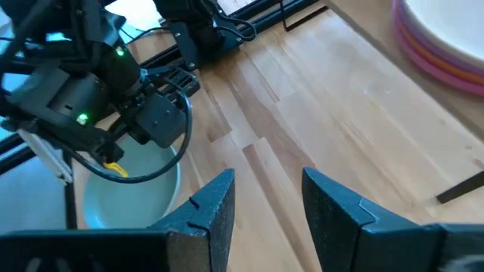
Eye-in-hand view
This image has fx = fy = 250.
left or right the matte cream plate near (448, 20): Right.
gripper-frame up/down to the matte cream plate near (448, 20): 7.7 centimetres up.
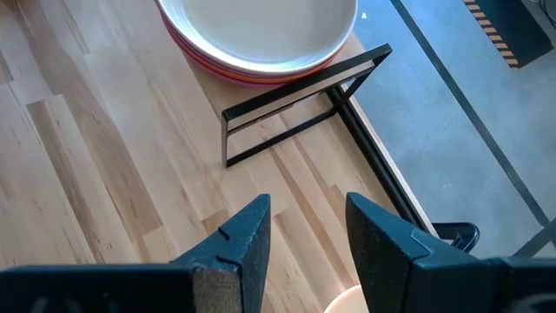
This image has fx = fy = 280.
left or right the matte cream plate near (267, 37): Left.
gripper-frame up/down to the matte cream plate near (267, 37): 6.8 centimetres up.
